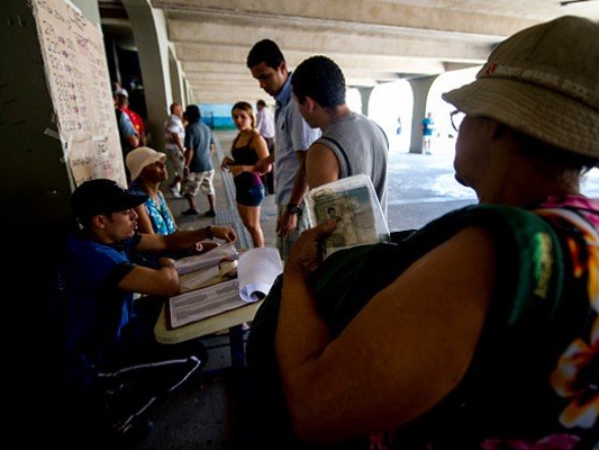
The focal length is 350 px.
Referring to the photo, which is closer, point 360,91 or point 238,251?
point 238,251

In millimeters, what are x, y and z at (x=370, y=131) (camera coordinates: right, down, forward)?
(387, -509, 1871)

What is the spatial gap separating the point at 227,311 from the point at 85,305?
611 millimetres

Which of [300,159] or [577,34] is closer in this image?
[577,34]

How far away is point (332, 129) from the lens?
1795 millimetres

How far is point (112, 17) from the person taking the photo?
6700mm

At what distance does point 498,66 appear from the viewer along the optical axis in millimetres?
679

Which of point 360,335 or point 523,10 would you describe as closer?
point 360,335

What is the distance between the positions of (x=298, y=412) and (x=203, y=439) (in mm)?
1580

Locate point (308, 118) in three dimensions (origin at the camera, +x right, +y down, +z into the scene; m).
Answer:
(0.05, -0.60, 1.97)

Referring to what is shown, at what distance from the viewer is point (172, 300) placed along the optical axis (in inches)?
60.9

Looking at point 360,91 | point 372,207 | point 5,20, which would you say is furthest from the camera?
point 360,91

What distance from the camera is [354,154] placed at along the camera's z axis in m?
1.75

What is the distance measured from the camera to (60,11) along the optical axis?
180 centimetres

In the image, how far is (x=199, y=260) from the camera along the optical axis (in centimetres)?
194

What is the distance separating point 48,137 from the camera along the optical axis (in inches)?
66.5

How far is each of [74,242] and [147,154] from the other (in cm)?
134

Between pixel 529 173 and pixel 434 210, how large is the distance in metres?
5.65

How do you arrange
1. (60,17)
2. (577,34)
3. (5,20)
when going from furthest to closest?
1. (60,17)
2. (5,20)
3. (577,34)

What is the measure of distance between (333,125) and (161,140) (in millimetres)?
6061

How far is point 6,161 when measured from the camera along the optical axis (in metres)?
1.68

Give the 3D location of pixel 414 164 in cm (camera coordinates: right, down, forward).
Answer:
(386, -202, 1150)

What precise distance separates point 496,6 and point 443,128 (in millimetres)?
18296
